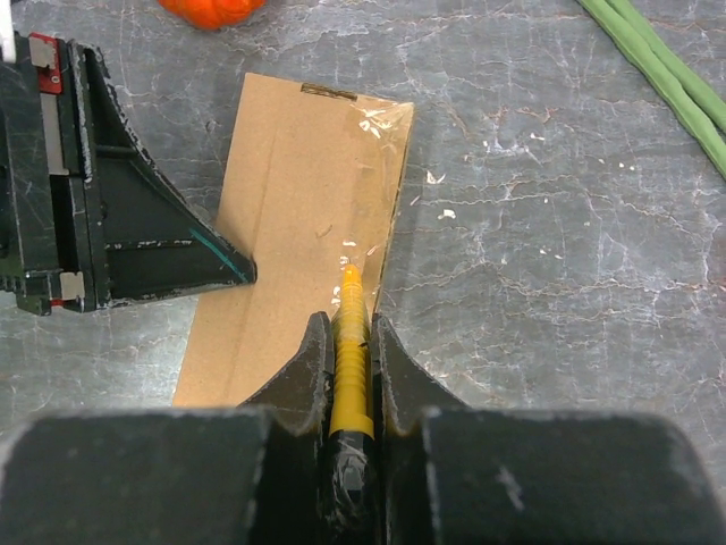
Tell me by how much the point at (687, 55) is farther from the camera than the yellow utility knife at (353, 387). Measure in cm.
about 18.8 centimeters

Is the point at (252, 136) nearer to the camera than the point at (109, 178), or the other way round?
the point at (109, 178)

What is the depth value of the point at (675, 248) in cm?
about 28.2 centimeters

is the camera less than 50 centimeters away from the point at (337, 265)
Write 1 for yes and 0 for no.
1

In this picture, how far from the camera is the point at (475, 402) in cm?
about 27.6 centimeters

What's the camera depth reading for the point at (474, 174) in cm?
about 28.2 centimeters

